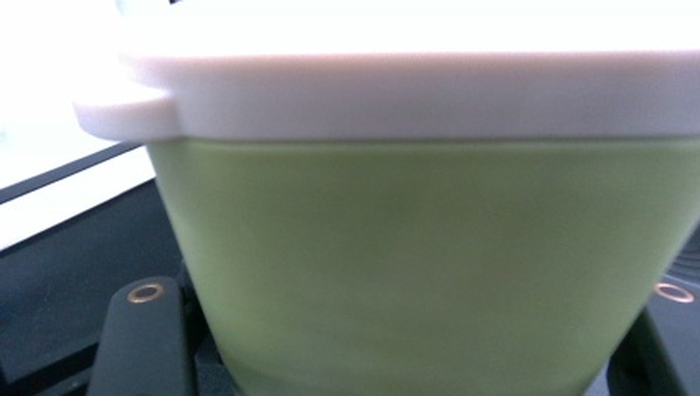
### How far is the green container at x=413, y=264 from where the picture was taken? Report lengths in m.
about 0.053 m

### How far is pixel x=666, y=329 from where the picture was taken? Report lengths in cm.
about 6.4 cm

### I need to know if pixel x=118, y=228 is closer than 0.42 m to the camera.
yes

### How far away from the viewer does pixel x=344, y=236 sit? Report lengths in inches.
about 2.0 in

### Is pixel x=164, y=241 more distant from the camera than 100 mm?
yes

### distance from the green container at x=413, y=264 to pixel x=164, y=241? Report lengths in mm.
about 188 mm

